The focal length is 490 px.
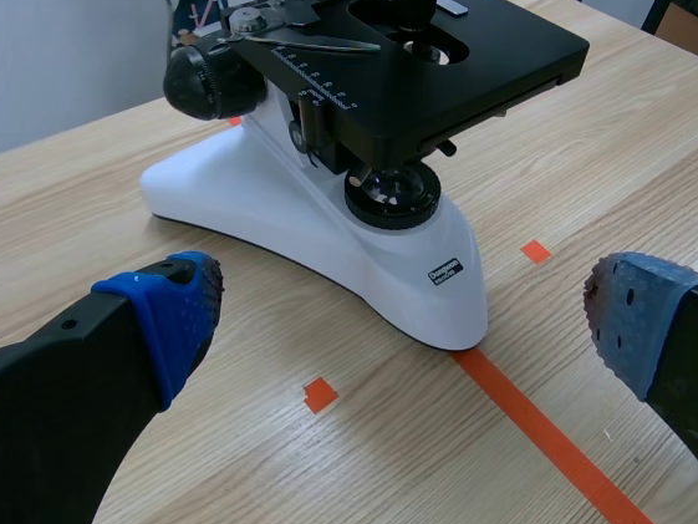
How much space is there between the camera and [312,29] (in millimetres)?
250

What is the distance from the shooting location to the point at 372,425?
12.16 inches

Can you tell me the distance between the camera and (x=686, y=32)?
2.638 ft

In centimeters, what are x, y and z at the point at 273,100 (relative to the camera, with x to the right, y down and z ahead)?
(-4.9, -10.5, 32.2)

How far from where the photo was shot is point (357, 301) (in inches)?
14.54

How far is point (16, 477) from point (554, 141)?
20.68 inches

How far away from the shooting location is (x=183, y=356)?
0.104 m

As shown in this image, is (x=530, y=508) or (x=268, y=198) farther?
(x=268, y=198)

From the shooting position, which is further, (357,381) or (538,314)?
(538,314)

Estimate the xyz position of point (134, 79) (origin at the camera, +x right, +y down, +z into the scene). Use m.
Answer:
(-0.593, -0.508, 1.386)

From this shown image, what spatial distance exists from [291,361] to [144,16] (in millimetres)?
1329

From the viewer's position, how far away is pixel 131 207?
1.428 feet

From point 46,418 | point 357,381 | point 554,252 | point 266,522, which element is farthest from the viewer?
point 554,252

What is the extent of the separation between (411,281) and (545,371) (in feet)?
0.385

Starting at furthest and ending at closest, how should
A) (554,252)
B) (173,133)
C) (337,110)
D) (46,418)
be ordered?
(173,133), (554,252), (337,110), (46,418)

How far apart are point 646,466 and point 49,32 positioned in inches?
54.27

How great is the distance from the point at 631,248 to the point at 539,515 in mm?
243

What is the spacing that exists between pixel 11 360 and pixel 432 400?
0.931ft

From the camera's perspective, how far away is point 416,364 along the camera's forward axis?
33.6cm

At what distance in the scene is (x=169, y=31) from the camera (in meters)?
1.213

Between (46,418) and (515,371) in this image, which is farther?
(515,371)

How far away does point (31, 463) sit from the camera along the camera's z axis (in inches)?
2.66

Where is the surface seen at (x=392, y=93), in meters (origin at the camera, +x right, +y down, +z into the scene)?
(0.019, -0.073, 0.215)
